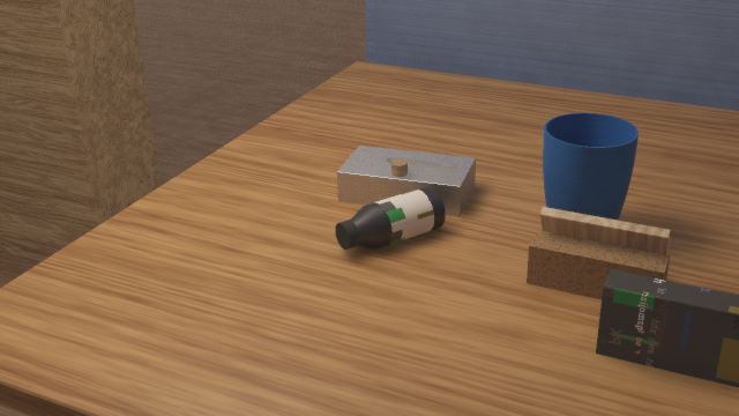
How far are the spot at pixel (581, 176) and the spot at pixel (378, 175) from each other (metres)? 0.250 m
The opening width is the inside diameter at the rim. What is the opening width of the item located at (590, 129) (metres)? 0.094 m
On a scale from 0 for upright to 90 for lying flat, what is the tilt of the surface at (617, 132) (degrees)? 1°
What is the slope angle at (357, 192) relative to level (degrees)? 90°
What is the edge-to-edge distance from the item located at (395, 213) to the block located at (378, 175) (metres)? 0.015 m
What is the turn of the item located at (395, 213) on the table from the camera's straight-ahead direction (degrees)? 58°
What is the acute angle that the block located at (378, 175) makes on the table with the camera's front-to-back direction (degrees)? 71°
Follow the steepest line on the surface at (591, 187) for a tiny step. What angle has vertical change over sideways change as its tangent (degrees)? 85°
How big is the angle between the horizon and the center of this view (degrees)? 27°
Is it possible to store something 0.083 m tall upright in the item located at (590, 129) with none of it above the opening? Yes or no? yes
